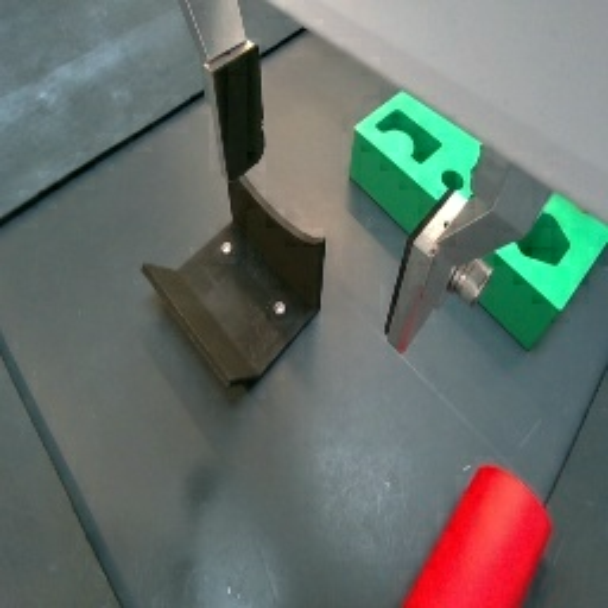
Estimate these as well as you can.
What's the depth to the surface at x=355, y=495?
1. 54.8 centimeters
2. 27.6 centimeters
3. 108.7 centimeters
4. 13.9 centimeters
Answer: 2.
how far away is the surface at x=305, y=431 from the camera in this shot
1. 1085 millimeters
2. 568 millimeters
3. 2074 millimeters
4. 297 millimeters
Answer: 4.
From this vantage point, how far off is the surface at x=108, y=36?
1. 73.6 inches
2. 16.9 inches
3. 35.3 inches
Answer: 2.
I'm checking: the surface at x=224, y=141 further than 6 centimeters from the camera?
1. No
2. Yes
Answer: 2.
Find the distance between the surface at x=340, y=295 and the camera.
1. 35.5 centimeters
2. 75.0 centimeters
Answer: 1.
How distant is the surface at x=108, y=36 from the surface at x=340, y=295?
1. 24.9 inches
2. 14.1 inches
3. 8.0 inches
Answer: 2.
